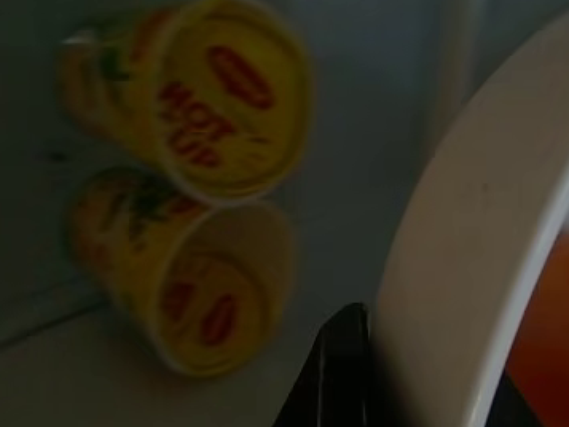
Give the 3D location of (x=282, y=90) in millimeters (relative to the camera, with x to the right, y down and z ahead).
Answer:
(0, -58, 301)

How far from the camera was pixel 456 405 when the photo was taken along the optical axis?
0.207 ft

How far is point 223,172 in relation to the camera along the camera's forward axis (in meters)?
0.299

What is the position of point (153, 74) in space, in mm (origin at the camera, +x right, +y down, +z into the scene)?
(-50, -54, 253)

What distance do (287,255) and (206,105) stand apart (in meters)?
0.088

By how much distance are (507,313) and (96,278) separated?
29.6cm

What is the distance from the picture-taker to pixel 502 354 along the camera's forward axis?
0.060 m

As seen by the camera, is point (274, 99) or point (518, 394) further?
point (274, 99)

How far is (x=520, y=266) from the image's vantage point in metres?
0.059

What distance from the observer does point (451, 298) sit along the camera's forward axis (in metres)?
0.068

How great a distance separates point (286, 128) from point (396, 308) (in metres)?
0.233

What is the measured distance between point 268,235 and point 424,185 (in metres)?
0.255

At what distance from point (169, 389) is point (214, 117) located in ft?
0.435

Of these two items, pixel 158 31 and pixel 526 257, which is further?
pixel 158 31

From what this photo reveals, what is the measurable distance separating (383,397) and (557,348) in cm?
4.5

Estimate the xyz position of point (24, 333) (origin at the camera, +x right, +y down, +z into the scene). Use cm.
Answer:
(-13.8, 6.4, 35.7)

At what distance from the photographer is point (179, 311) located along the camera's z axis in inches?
13.41

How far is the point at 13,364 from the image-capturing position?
0.339m

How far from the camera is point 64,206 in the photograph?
1.156 ft

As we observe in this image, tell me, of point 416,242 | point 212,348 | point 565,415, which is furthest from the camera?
point 212,348

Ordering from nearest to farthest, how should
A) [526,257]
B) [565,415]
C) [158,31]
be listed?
[526,257], [565,415], [158,31]

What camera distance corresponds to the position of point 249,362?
337mm

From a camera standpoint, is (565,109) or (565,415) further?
(565,415)
